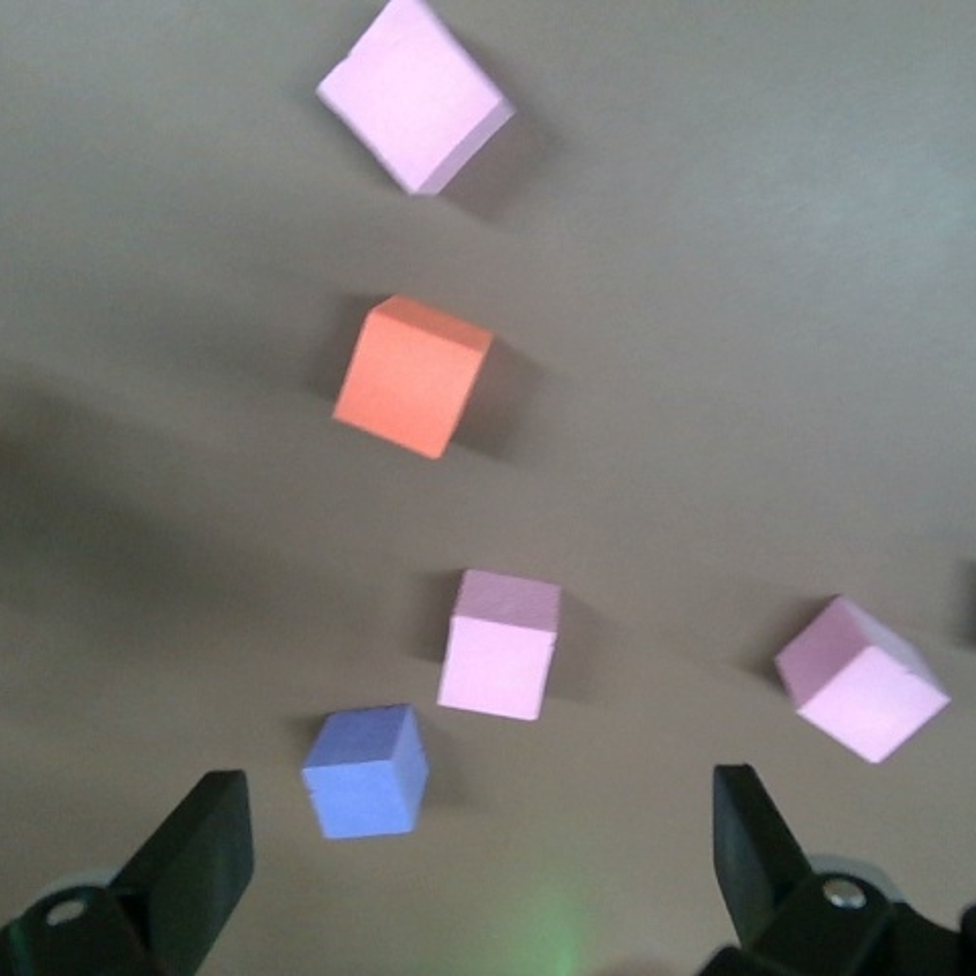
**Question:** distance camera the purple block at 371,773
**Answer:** 48.8 centimetres

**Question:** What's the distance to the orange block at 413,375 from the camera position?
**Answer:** 40.0 centimetres

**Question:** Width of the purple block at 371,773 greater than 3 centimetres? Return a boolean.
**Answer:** true

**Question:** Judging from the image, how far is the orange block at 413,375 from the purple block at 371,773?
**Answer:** 25.4 centimetres

